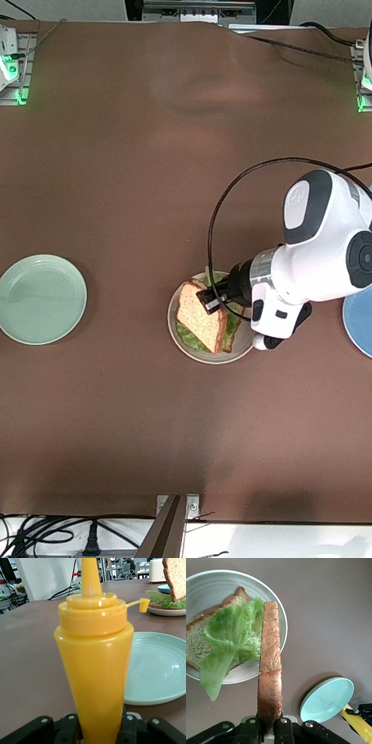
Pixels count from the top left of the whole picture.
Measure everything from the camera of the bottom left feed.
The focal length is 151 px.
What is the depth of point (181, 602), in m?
0.488
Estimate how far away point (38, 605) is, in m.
0.847
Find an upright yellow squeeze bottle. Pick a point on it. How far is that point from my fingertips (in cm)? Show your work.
Where the fingertips would meet: pixel (105, 706), depth ≈ 16.4 cm
Upright yellow squeeze bottle: pixel (93, 658), depth ≈ 7.3 cm
Ahead = object depth - fingertip depth = 7.3 - 16.4 = -9.1 cm
Right of the fingertips ≈ 0.0 cm
Down from the fingertips ≈ -5.6 cm
Straight-line distance = √(ahead² + right² + down²) = √((-9.1)² + 0.0² + (-5.6)²) = 10.7 cm
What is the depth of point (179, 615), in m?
0.481
